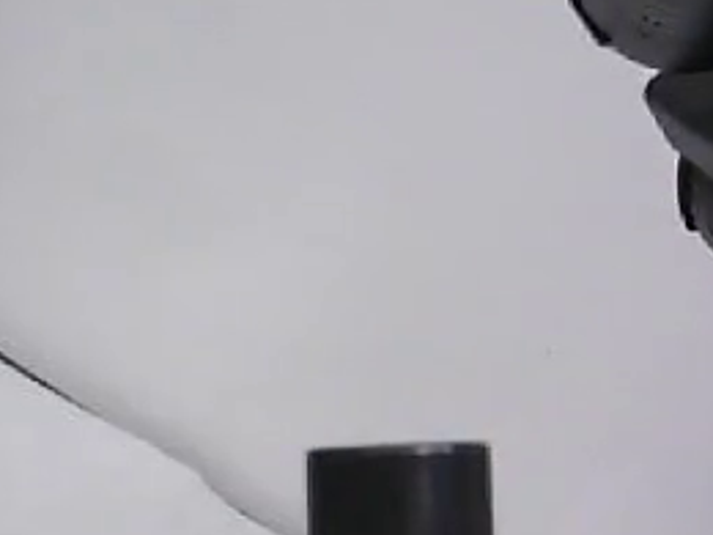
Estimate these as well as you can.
The depth of point <171, 519> is 754 mm.
Relative to the camera, point <596, 144> sits at a depth of 708 mm.
Seen from the camera, point <440, 259> lies at a depth of 746 mm.
The Euclidean distance from point <596, 144> to point <171, 519> measures 311 mm.
Relative to the camera, point <289, 440> sits at a depth of 796 mm.
The estimated depth of point <601, 251> from the camera is 718 mm.
In this image, the depth of point <338, 500> is roughly 113 mm.
Point <264, 141> is at a depth of 760 mm.
